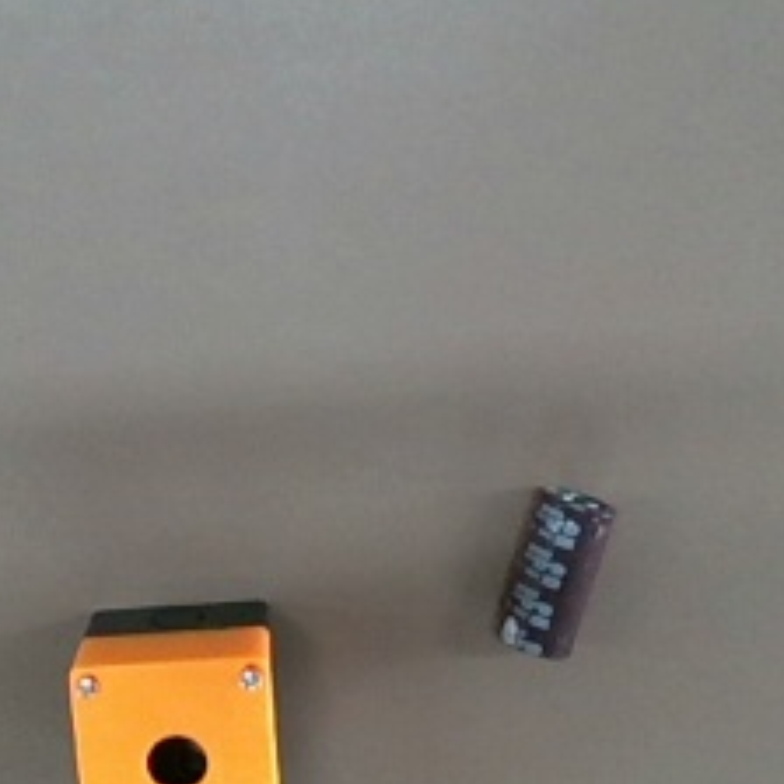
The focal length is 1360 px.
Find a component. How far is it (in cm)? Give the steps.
Pixel: (176, 722)
Edges: (75, 740), (274, 728)
Size in pixels = sqrt((274 - 75)**2 + (740 - 728)**2) = 199 px
Real size ~ 7.2 cm
Distance = focal length * real size / size in pixels = 1360 * 7.2 / 199 = 49.2 cm
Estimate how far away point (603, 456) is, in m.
0.532
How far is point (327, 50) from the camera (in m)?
0.499
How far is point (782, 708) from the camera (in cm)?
55.4
